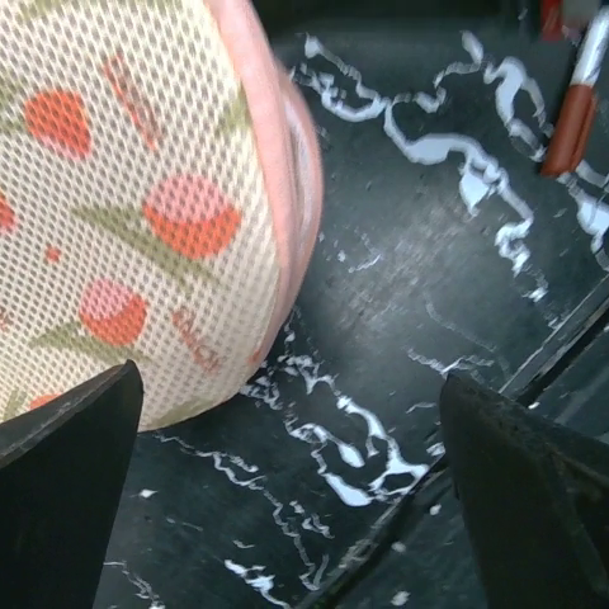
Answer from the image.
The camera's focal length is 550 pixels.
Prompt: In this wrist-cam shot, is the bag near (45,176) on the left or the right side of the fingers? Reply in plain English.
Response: From what I can see, left.

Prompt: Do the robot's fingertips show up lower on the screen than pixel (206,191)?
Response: Yes.

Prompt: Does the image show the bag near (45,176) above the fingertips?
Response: Yes.

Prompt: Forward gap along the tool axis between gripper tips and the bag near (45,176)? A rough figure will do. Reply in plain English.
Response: I'd say 5 centimetres.

